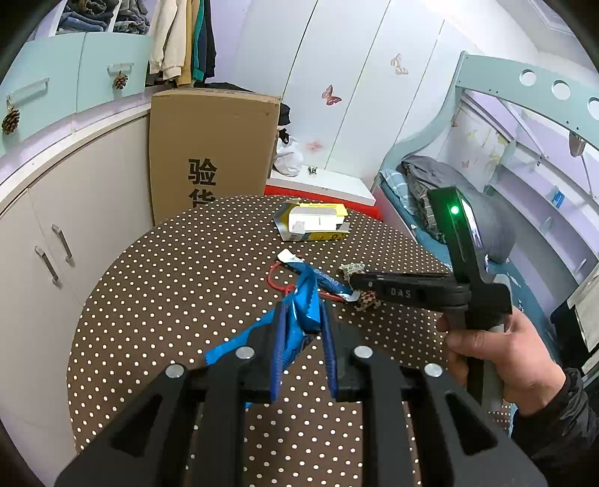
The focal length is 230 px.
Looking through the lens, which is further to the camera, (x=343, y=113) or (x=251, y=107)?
(x=343, y=113)

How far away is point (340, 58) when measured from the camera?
3.227ft

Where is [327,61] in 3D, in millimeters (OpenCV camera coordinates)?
(156, -1099, 998)

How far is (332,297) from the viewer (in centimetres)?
25.6

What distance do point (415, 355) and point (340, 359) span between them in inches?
8.07

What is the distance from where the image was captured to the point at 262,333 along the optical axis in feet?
0.285

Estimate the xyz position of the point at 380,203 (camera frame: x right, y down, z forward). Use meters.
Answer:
(0.538, -0.319, 1.471)

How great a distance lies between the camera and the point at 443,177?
3.929 ft

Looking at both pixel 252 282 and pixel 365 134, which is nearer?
pixel 252 282

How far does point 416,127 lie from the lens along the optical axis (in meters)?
1.280

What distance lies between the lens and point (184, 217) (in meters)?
0.292

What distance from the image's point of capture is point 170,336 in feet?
0.559

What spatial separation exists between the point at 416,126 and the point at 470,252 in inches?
61.63

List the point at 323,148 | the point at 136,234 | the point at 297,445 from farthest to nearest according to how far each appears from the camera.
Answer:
the point at 323,148, the point at 136,234, the point at 297,445

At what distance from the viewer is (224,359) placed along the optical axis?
69mm

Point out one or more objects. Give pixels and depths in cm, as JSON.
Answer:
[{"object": "bench", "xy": [179, 284], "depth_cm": 21.4}, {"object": "crumpled blue wrapper", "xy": [304, 306], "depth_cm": 10.9}]

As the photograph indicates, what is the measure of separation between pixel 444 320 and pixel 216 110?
2.450ft

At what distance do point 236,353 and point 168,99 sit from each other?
78.4 cm
